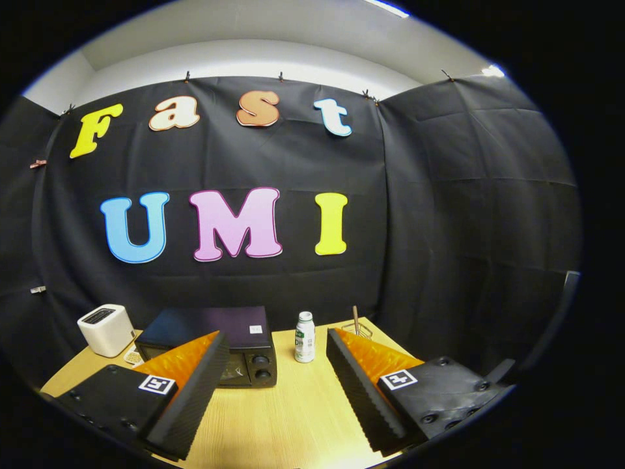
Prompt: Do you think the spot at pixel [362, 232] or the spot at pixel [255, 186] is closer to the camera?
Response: spot at pixel [255, 186]

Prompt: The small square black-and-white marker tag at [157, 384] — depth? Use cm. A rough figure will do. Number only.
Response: 5

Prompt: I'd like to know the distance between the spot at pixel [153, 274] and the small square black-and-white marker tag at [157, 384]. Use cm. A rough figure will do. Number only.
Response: 90

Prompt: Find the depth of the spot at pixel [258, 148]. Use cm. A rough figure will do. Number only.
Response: 90

